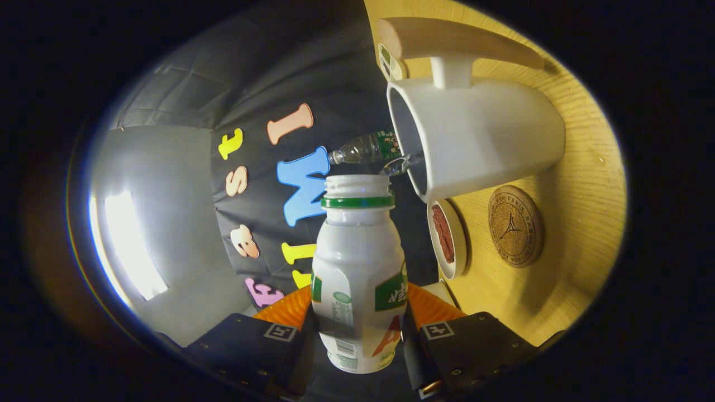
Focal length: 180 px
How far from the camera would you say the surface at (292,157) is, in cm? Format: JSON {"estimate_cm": 78.4}
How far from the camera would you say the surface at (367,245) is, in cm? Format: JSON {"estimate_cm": 8.3}
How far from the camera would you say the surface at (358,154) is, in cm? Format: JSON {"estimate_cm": 34.1}
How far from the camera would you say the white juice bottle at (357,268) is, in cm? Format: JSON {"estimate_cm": 7.9}
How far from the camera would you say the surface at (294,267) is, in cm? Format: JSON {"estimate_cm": 85.8}
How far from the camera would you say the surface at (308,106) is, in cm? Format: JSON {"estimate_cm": 71.6}
